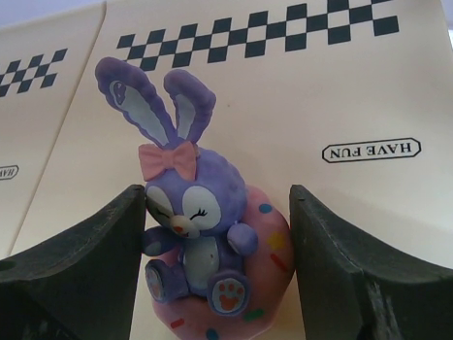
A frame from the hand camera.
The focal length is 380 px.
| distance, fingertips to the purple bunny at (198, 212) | 0.03 m |
